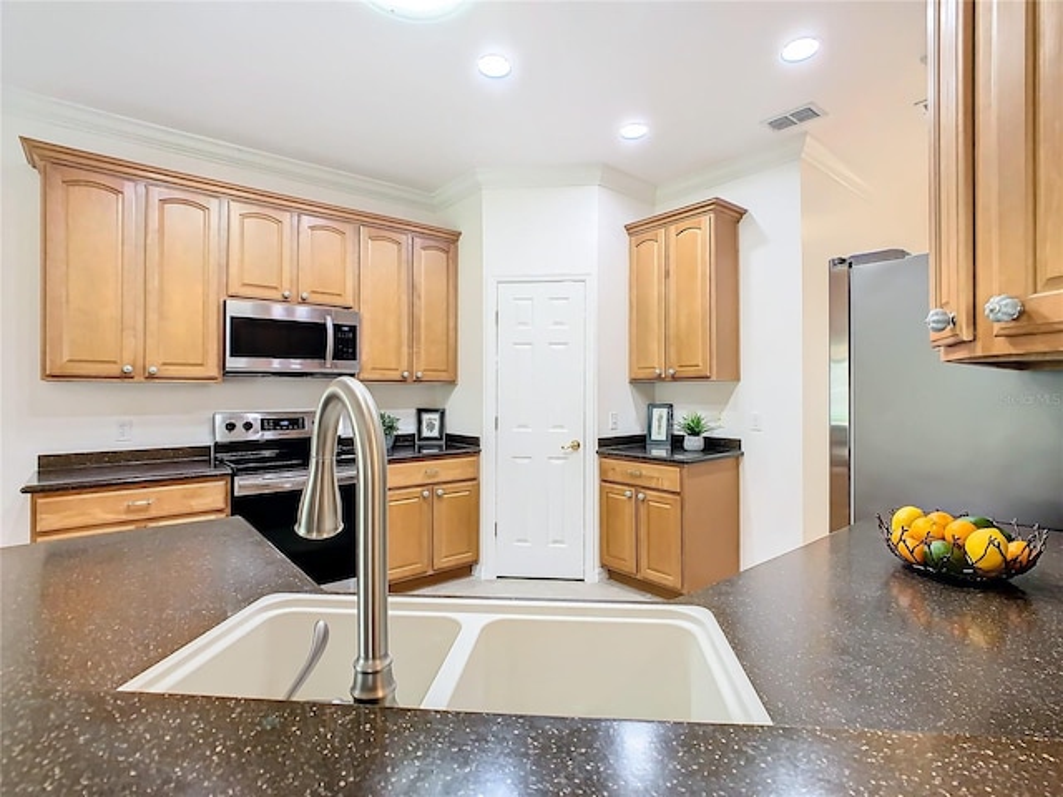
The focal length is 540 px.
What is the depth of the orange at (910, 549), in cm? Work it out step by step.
Edges: (894, 541), (923, 562)
Real size ≈ 7.7 cm
Apparent size = √((923 − 894)² + (562 − 541)²) = 36 px
Distance = focal length × real size / apparent size = 540 × 7.7 / 36 = 115.5 cm
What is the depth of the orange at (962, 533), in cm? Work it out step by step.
Edges: (967, 519), (948, 542)
Real size ≈ 6.2 cm
Apparent size = √((967 − 948)² + (542 − 519)²) = 30 px
Distance = focal length × real size / apparent size = 540 × 6.2 / 30 = 111.6 cm
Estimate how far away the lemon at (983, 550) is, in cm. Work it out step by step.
Edges: (986, 527), (986, 574)
Real size ≈ 9.3 cm
Apparent size = 574 − 527 = 47 px
Distance = focal length × real size / apparent size = 540 × 9.3 / 47 = 106.9 cm
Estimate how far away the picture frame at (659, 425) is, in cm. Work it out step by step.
Edges: (661, 403), (658, 451)
Real size ≈ 34.5 cm
Apparent size = √((661 − 658)² + (451 − 403)²) = 48 px
Distance = focal length × real size / apparent size = 540 × 34.5 / 48 = 388.1 cm
